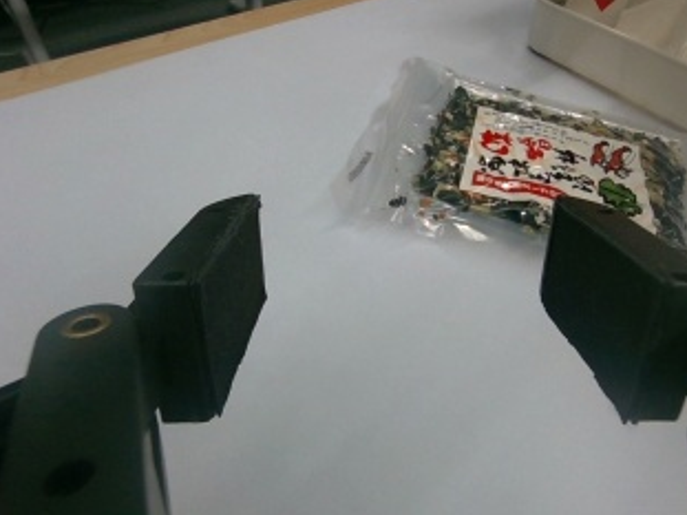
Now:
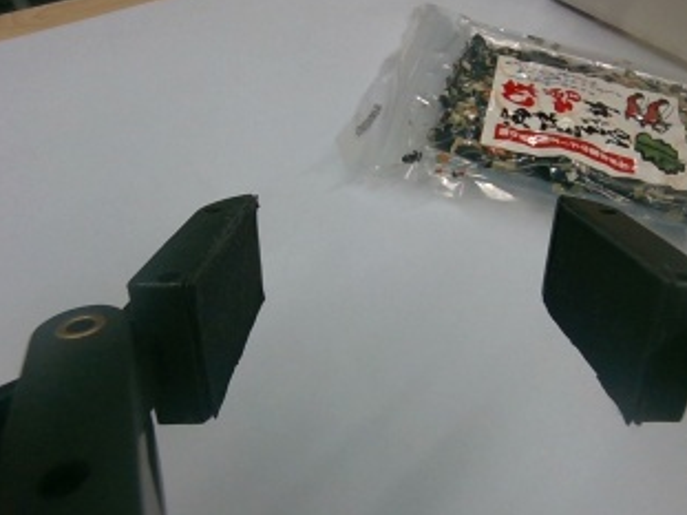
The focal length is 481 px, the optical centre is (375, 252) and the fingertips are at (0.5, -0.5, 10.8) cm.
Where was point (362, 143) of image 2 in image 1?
[354, 188]
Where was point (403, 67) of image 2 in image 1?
[392, 117]
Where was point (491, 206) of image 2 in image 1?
[468, 246]
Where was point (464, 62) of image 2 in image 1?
[447, 113]
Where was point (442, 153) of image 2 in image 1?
[425, 198]
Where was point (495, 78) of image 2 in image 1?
[475, 128]
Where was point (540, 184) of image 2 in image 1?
[511, 226]
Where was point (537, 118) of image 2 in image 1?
[511, 165]
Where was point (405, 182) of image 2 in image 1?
[391, 224]
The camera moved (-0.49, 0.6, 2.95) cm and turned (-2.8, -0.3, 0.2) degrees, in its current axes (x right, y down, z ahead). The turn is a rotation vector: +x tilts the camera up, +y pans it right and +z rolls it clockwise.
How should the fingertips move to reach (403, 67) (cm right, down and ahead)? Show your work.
Match in image 1: (392, 117)
Lens distortion: small
With the camera's turn undone = (392, 117) rotated by (2.8, 0.3, -0.2) degrees = (394, 91)
Disparity in y = 91 - 67 = 24 px
Pixels from centre = 91 - 252 = -161 px
Depth = (focal length * move down - pixels from centre * move ahead) / disparity = (481 * 0.6 - (-161) * 2.95) / 24 = (288.6 - (-474.95)) / 24 = 763.55 / 24 = 31.8 cm
Right of the camera = (x - centre x) * depth / focal length = (403 - 375) * 31.8 / 481 = 1.9 cm
Down from the camera = (y - centre y) * depth / focal length = (67 - 252) * 31.8 / 481 = -12.2 cm
From the fingertips = (right, down, depth) - fingertips = (1.9, -12.2, 31.8) - (0.5, -0.5, 10.8) = (1.4, -11.7, 21.0) cm
Between the fingers? no
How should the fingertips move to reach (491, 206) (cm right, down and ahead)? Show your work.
Match in image 1: (468, 246)
Lens distortion: small
With the camera's turn undone = (468, 246) rotated by (2.8, 0.3, -0.2) degrees = (471, 222)
Disparity in x = 471 - 491 = -20 px
Pixels from centre = 471 - 375 = 96 px
Depth = (focal length * move right - pixels from centre * move ahead) / disparity = (481 * (-0.49) - 96 * 2.95) / (-20) = (-235.69 - 283.2) / (-20) = -518.89 / (-20) = 25.9 cm
Right of the camera = (x - centre x) * depth / focal length = (491 - 375) * 25.9 / 481 = 6.2 cm
Down from the camera = (y - centre y) * depth / focal length = (206 - 252) * 25.9 / 481 = -2.5 cm
From the fingertips = (right, down, depth) - fingertips = (6.2, -2.5, 25.9) - (0.5, -0.5, 10.8) = (5.7, -2.0, 15.1) cm
Between the fingers? no
